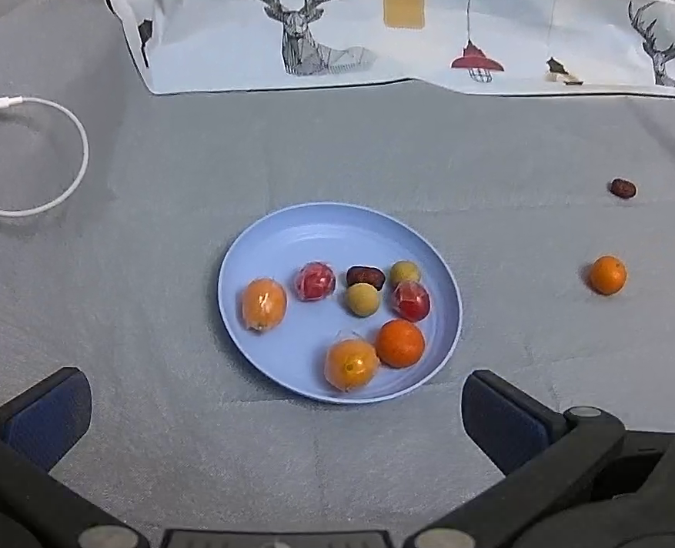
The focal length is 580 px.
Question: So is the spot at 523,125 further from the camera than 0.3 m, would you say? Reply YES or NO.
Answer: YES

